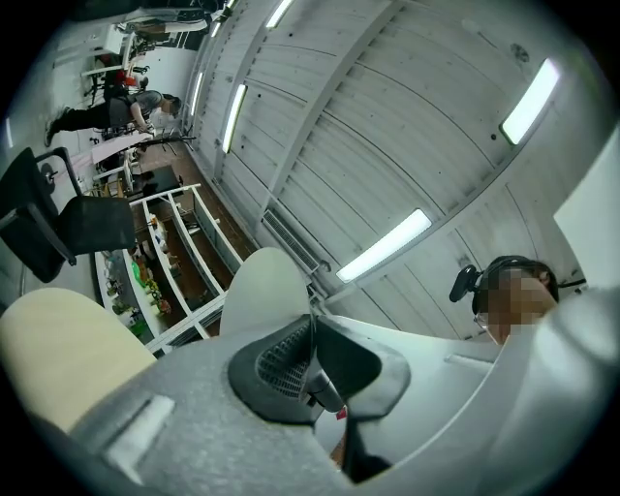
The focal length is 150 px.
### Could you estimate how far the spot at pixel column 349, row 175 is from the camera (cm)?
The depth is 157.6 centimetres.

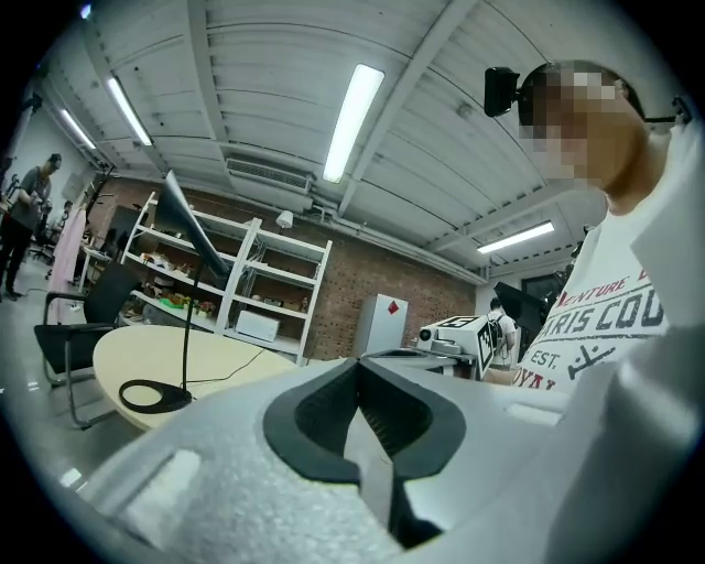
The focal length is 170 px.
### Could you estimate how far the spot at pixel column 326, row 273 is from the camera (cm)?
The depth is 256.0 centimetres.

